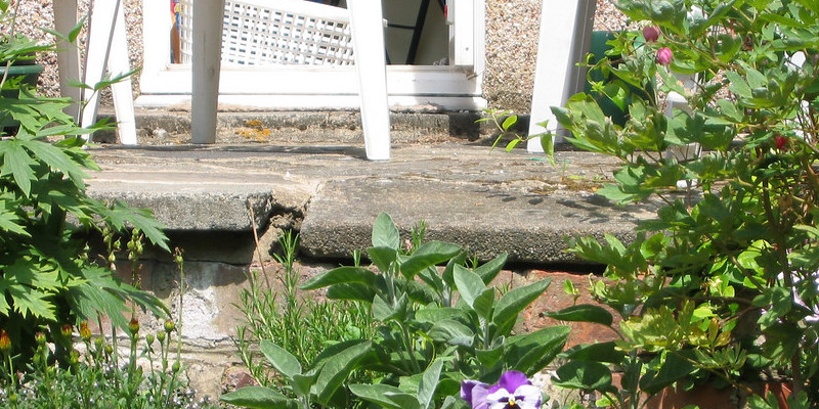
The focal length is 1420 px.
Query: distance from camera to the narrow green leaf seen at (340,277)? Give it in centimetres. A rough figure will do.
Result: 151
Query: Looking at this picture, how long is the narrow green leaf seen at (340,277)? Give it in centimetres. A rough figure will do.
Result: 8
